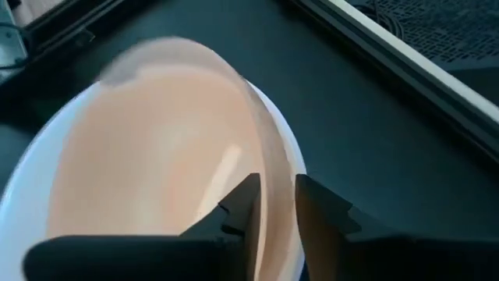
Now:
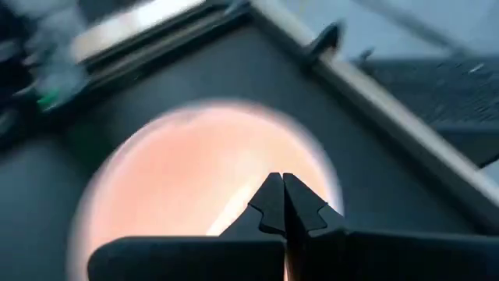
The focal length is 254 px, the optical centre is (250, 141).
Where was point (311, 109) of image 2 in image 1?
[295, 56]
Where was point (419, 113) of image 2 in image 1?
[435, 51]
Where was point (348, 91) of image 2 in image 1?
[340, 28]
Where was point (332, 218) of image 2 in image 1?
on the gripper
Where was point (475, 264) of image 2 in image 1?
on the gripper
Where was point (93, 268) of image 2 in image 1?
on the gripper
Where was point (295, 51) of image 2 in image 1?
out of view
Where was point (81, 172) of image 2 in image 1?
hidden
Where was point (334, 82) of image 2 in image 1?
[321, 18]
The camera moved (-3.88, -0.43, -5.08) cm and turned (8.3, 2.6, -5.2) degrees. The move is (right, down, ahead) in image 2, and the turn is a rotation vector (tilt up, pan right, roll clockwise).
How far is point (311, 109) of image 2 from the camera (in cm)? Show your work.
In image 1: (295, 56)
Lens distortion: small
With the camera's turn undone = (295, 56) rotated by (-8.3, -2.6, 5.2) degrees = (287, 99)
Disparity in x = 287 - 311 = -24 px
Pixels from centre = 287 - 250 = 37 px
Depth = (focal length * move right - pixels from centre * move ahead) / disparity = (254 * (-3.88) - 37 * (-5.08)) / (-24) = (-985.52 - (-187.96)) / (-24) = -797.56 / (-24) = 33.2 cm
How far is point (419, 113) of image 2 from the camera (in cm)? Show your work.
In image 1: (435, 51)
Lens distortion: small
With the camera's turn undone = (435, 51) rotated by (-8.3, -2.6, 5.2) degrees = (417, 108)
Disparity in y = 108 - 113 = -5 px, too small to triangulate
Depth by eye ≈ 55.3 cm
